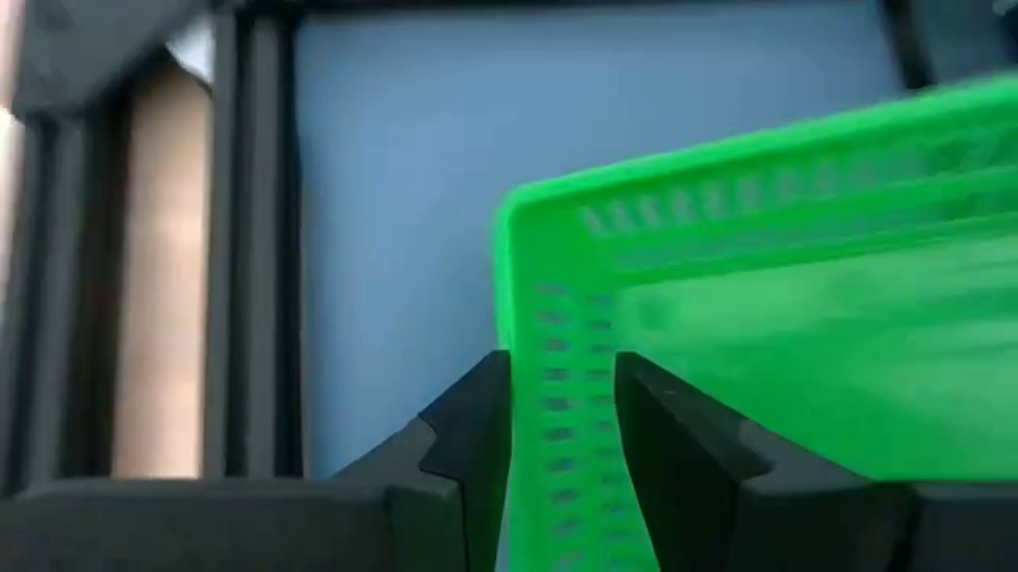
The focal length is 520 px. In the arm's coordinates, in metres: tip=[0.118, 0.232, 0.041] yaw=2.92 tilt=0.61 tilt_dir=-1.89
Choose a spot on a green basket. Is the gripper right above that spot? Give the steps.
Green basket: at (786, 259)
Where the gripper would land: (559, 381)
Gap right in the picture ≈ 0.064 m
Gap up in the picture ≈ 0.034 m
Picture right, in the arm's axes = (cos(yaw), sin(yaw)) = (cos(2.92), sin(2.92)) = (-0.976, 0.220)
Picture up, in the arm's axes = (-sin(yaw), cos(yaw)) = (-0.220, -0.976)
Move = gap right · picture right + gap up · picture up = 0.064 · (-0.976, 0.220) + 0.034 · (-0.220, -0.976) = (-0.070, -0.019) m
Goal = tip + move = (0.118, 0.232) + (-0.070, -0.019) = (0.048, 0.213) m
Distance to move = √((-0.070)² + (-0.019)²) = 0.073 m
Lined up (within 0.02 m)? 0.073 ≥ 0.02, so no
